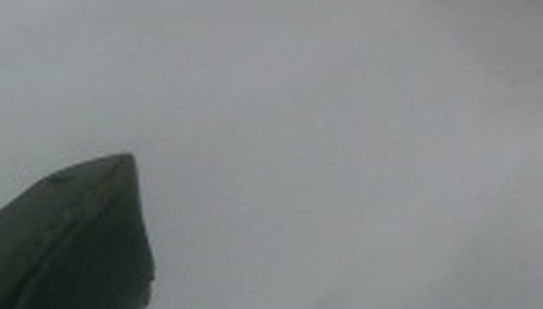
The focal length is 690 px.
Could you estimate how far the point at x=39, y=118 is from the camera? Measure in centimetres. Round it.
18 centimetres.
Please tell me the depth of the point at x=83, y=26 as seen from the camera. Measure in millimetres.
202 millimetres.
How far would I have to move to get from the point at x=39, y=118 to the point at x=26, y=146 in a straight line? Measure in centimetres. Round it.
1 centimetre.
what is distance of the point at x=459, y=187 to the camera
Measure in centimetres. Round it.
16 centimetres.
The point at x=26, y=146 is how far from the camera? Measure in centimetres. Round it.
17 centimetres.
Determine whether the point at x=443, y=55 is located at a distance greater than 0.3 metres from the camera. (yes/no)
No.
